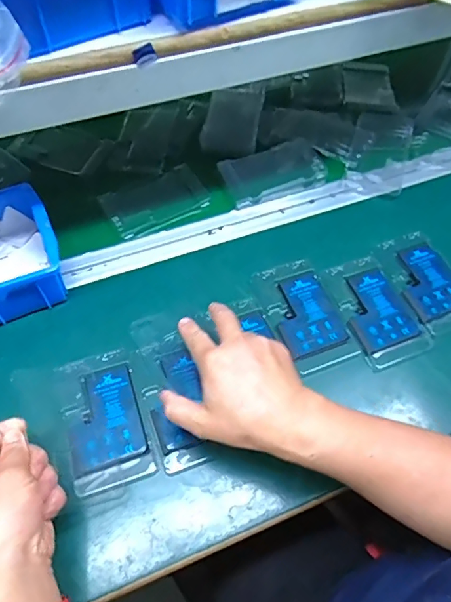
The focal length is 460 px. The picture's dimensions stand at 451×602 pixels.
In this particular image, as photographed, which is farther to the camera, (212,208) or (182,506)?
(212,208)

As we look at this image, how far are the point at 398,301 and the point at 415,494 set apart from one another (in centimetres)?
22.7

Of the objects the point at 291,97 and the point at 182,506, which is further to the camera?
the point at 291,97

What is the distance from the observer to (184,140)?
634 mm

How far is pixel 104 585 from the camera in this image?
1.224 ft

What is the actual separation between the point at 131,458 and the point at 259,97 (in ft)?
1.727

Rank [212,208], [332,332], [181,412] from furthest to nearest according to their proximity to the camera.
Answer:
[212,208] → [332,332] → [181,412]

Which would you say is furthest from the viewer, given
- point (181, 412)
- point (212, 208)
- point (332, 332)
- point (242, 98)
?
point (242, 98)

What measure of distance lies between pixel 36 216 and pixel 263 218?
0.875 ft

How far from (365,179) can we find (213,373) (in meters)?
0.379

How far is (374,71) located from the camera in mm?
727

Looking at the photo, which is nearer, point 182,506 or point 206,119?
point 182,506

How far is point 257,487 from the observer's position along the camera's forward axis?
16.38 inches

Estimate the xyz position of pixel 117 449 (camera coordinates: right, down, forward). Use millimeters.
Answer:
(-99, 135, 424)

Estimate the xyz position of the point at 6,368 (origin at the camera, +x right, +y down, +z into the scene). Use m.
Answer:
(-0.226, 0.069, 0.480)

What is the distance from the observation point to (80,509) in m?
0.397

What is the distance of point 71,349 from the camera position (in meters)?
0.491

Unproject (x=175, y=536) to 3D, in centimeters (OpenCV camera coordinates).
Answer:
(-4.3, 20.1, 39.7)

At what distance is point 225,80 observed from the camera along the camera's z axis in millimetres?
453

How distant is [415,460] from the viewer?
1.157ft

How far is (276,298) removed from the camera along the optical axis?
511mm

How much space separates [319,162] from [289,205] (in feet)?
0.228

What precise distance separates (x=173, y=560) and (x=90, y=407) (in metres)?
0.153
